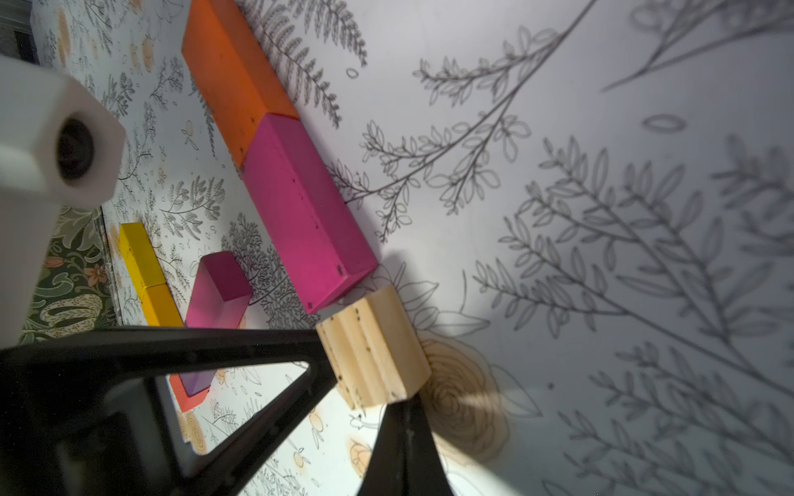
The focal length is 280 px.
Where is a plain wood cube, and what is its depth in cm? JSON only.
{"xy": [369, 348], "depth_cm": 8.5}
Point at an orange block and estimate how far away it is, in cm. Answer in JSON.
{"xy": [233, 77], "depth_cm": 10.2}
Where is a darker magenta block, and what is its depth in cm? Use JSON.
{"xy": [218, 287], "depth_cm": 13.9}
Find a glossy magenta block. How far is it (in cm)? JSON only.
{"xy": [300, 206], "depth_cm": 9.0}
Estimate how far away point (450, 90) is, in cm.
7.1
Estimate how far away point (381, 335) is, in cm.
8.2
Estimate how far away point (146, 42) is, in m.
0.174
